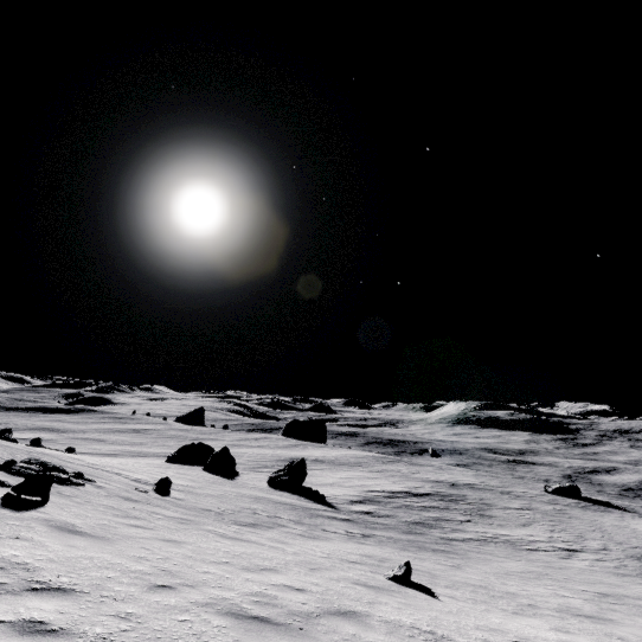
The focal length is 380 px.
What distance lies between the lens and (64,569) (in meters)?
5.20

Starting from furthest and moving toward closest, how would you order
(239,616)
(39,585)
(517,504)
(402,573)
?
(517,504) > (402,573) > (239,616) > (39,585)

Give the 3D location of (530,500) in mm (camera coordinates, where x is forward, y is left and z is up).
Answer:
(31973, -17896, -15403)

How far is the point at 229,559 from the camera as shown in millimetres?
7740

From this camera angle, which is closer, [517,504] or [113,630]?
[113,630]

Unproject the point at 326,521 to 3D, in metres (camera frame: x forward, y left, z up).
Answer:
(17.40, -0.31, -9.11)

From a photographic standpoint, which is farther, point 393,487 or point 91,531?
point 393,487

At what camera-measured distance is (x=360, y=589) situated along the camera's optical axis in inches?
307

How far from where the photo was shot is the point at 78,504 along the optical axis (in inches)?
383

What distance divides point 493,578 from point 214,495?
12330mm

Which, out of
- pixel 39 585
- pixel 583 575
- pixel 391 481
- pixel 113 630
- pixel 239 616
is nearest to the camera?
pixel 113 630

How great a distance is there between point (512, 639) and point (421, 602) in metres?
1.78

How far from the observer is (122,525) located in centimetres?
860

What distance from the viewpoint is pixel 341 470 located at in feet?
134

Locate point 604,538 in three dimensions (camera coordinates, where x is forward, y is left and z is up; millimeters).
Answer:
(21064, -16066, -12349)

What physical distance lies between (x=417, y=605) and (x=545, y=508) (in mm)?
27637

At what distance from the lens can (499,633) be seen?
6.86m

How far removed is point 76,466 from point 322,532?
10737mm

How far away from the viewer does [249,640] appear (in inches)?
171

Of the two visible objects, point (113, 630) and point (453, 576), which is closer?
point (113, 630)

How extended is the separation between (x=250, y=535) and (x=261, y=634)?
737cm

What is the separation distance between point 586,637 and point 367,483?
26.9m

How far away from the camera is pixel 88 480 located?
1352 cm
